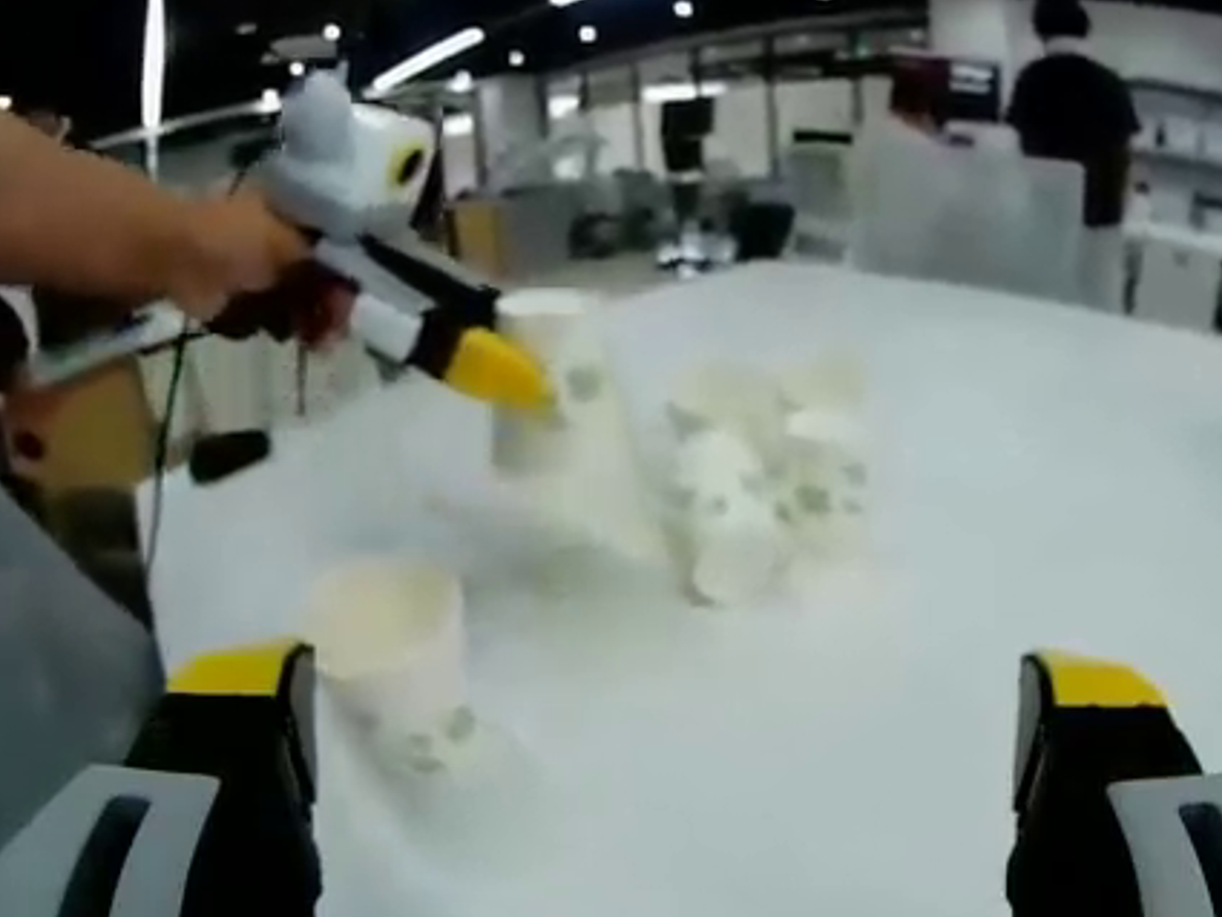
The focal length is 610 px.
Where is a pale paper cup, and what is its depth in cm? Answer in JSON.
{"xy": [731, 538], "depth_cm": 31.7}
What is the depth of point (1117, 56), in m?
3.152
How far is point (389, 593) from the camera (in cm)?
22.1
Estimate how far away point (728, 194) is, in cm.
520.3
